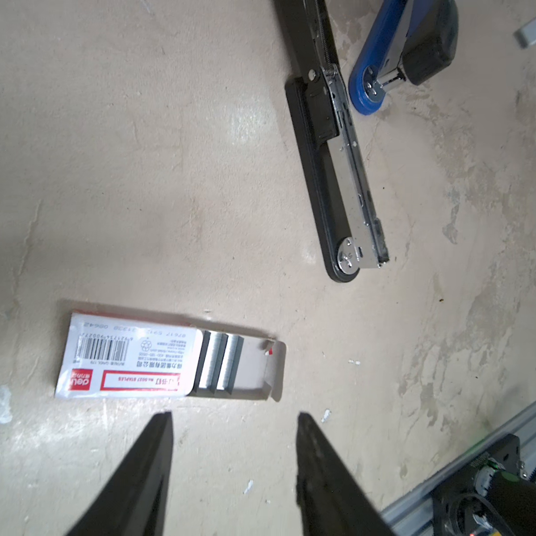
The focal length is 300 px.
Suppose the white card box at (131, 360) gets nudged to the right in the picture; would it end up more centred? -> yes
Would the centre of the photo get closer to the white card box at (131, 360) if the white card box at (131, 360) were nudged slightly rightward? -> yes
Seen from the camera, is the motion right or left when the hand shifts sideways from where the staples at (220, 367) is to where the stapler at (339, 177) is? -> right
